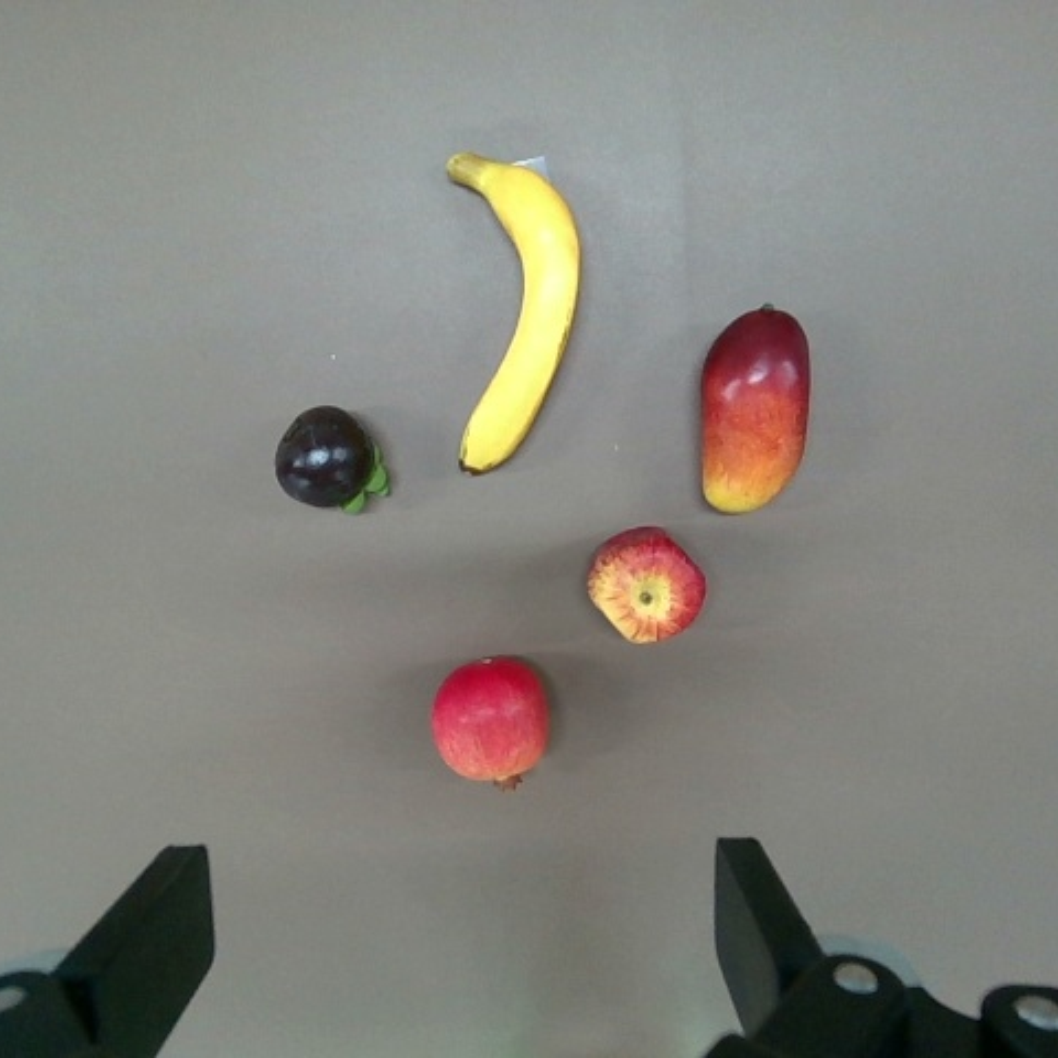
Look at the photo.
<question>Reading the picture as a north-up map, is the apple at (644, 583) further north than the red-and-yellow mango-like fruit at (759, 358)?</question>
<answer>no</answer>
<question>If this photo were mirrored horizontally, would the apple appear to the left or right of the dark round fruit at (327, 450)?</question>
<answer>left</answer>
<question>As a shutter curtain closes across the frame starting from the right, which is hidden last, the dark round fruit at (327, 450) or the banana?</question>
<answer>the dark round fruit</answer>
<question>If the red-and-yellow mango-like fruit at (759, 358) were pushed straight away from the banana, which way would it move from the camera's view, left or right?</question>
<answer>right</answer>
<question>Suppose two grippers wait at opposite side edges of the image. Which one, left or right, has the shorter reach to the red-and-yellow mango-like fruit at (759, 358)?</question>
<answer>right</answer>
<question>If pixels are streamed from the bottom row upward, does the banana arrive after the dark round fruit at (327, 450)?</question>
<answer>yes</answer>
